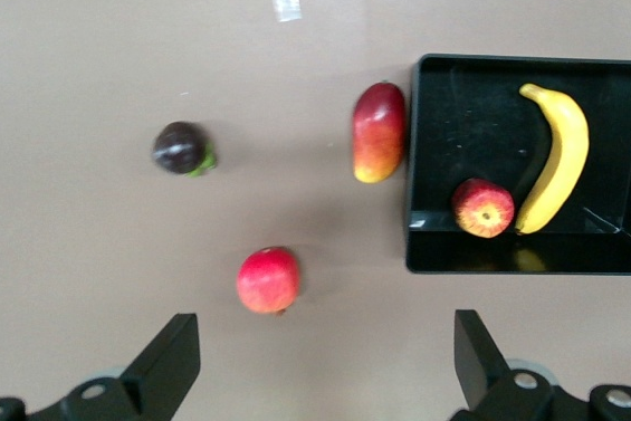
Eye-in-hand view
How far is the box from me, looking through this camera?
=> 23.1 in
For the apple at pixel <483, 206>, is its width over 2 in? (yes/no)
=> yes
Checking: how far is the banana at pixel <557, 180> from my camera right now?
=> 20.5 in
